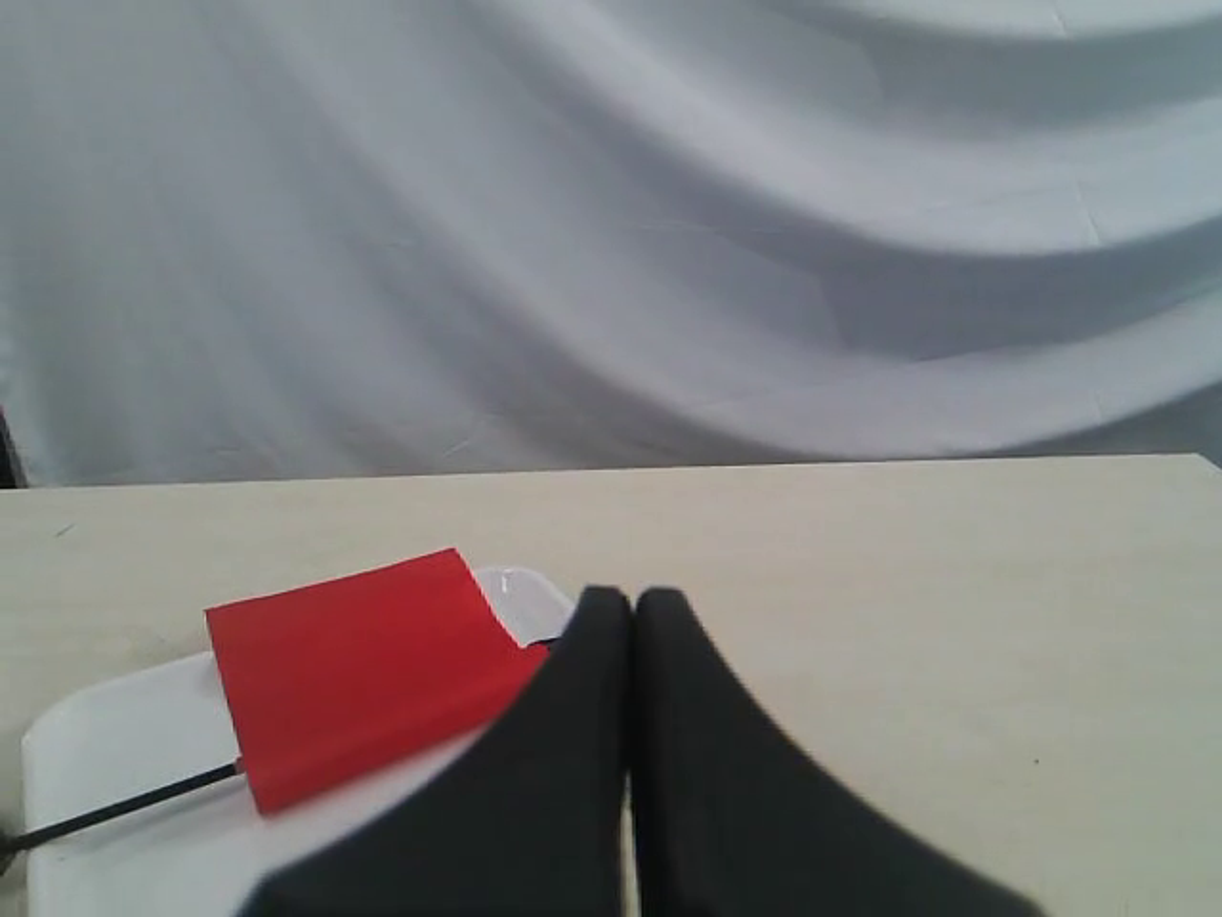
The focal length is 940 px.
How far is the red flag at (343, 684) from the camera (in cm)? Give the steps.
Actual size ≈ 13.5 cm
Opposite edges: (231, 713), (515, 642)
Size in the image = √((515 − 231)² + (713 − 642)²) = 293 px
Distance = focal length × actual size / size in the image = 940 × 13.5 / 293 = 43.3 cm
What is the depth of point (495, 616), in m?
0.51
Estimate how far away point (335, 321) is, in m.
0.76
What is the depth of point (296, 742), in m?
0.41
